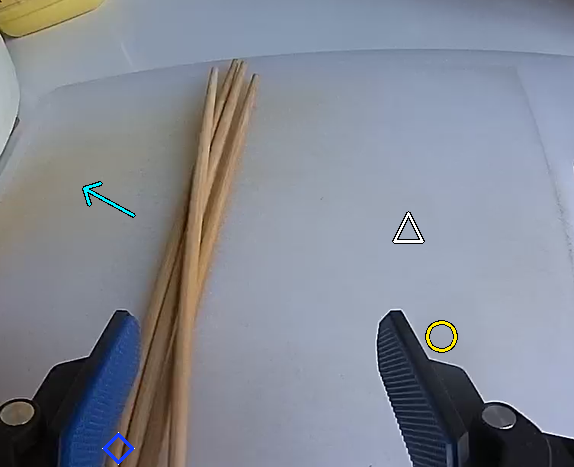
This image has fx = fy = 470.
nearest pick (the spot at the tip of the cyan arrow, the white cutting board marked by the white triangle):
the white cutting board marked by the white triangle
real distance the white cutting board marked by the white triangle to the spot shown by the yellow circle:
5 centimeters
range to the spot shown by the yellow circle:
18 centimeters
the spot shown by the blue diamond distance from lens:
17 centimeters
